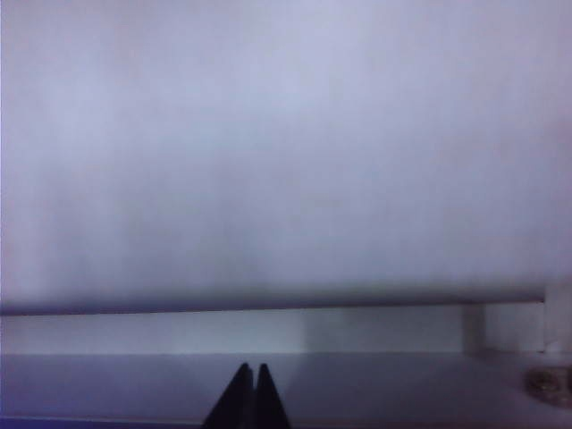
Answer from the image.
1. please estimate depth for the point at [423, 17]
12.0 inches, roughly.
